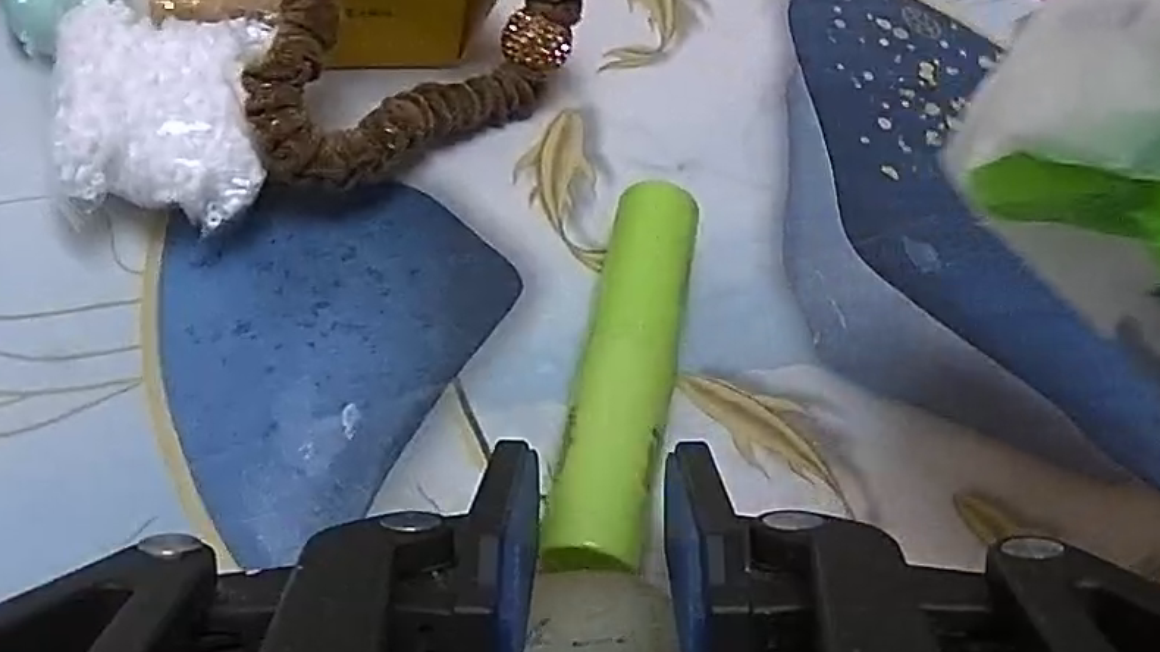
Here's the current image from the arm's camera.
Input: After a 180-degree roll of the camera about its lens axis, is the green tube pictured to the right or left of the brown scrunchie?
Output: left
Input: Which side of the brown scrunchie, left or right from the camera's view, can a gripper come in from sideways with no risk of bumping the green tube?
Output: left
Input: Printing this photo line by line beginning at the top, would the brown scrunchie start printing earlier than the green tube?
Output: yes
